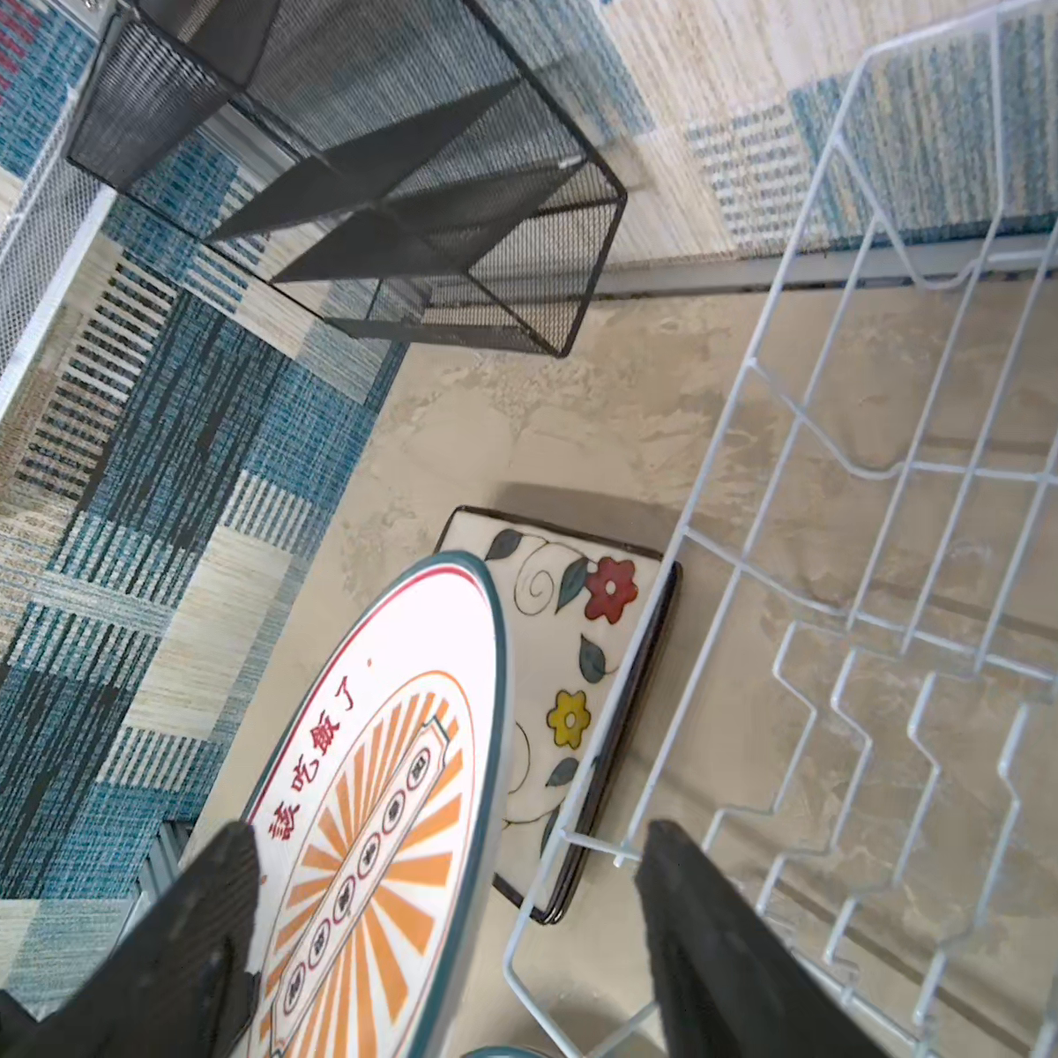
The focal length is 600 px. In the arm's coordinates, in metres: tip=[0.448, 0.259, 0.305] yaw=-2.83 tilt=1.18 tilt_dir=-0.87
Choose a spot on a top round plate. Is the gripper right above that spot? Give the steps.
Top round plate: pixel (374, 806)
Going straight down, the gripper lands at: (883, 909)
Error right in the image ≈ -0.083 m
Error up in the image ≈ 0.023 m
Image right, in the arm's axes = (cos(yaw), sin(yaw)) = (cos(-2.83), sin(-2.83)) = (-0.952, -0.307)
Image up, in the arm's axes = (-sin(yaw), cos(yaw)) = (0.307, -0.952)
Move = error right × image right + error up × image up = -0.083 × (-0.952, -0.307) + 0.023 × (0.307, -0.952) = (0.086, 0.004) m
New position = tip + move = (0.448, 0.259) + (0.086, 0.004) = (0.534, 0.263) m
Length of the move = √(0.086² + 0.004²) = 0.086 m
Lined up (within 0.02 m)? 0.086 ≥ 0.02, so no
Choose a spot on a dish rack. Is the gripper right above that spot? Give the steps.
Dish rack: pixel (932, 651)
Going straight down, the gripper lands at: (883, 909)
Error right in the image ≈ 0.056 m
Error up in the image ≈ 0.102 m
Image right, in the arm's axes = (cos(yaw), sin(yaw)) = (cos(-2.83), sin(-2.83)) = (-0.952, -0.307)
Image up, in the arm's axes = (-sin(yaw), cos(yaw)) = (0.307, -0.952)
Move = error right × image right + error up × image up = 0.056 × (-0.952, -0.307) + 0.102 × (0.307, -0.952) = (-0.022, -0.114) m
New position = tip + move = (0.448, 0.259) + (-0.022, -0.114) = (0.426, 0.145) m
Length of the move = √((-0.022)² + (-0.114)²) = 0.116 m
Lined up (within 0.02 m)? 0.116 ≥ 0.02, so no
